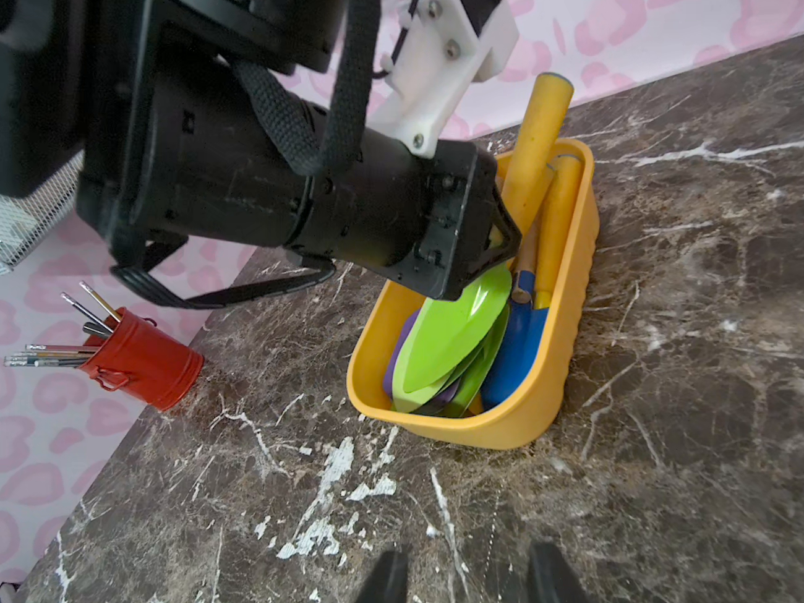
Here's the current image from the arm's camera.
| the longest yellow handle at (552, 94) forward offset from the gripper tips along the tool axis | 24 centimetres |
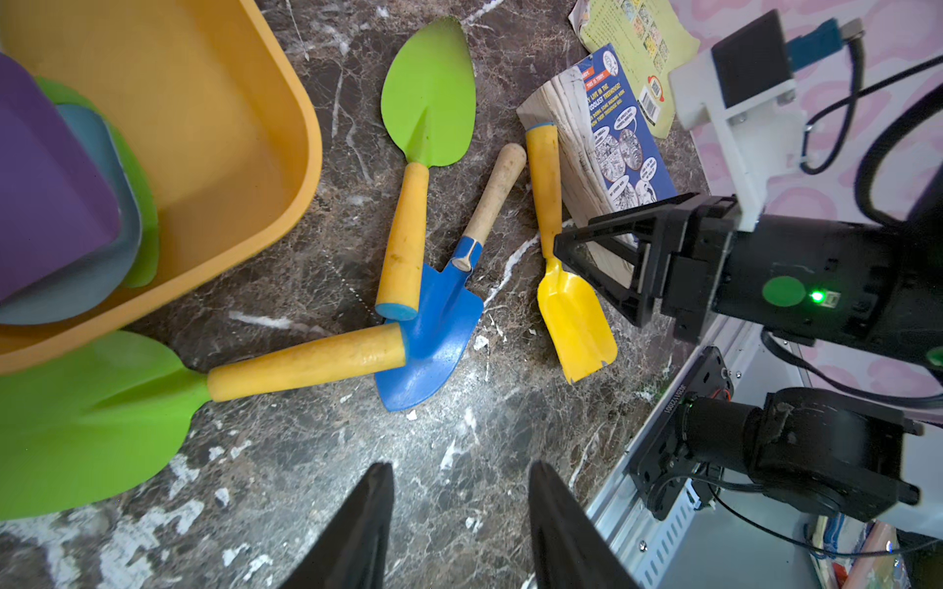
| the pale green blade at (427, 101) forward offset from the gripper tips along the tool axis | 21 centimetres |
